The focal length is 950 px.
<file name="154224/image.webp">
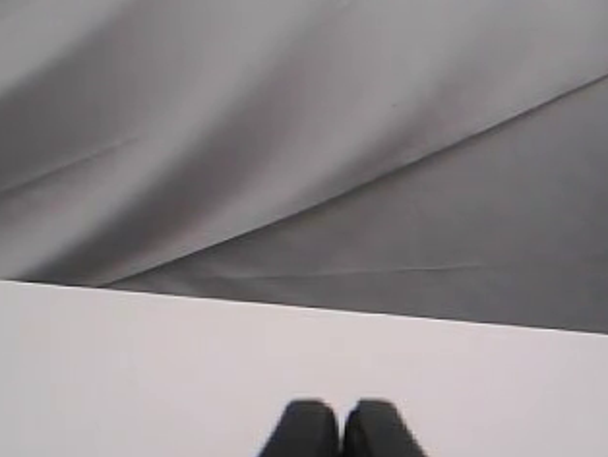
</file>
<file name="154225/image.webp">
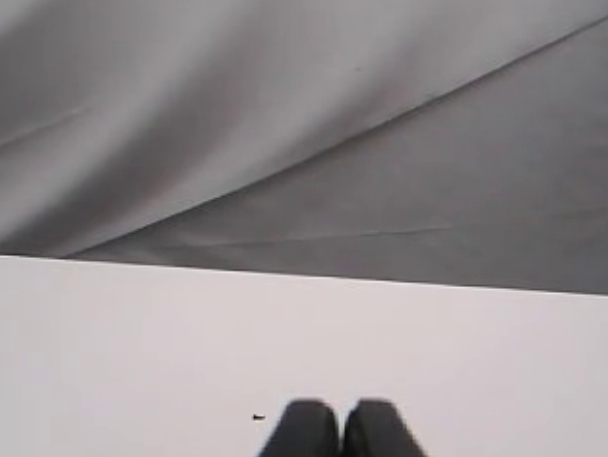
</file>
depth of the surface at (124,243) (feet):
5.0
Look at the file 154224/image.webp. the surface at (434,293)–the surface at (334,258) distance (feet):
0.5
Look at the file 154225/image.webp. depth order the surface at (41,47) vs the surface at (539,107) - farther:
surface at (41,47)
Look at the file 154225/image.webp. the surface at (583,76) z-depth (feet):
3.9
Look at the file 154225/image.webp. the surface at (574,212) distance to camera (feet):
4.1
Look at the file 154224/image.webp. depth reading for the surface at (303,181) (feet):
4.5
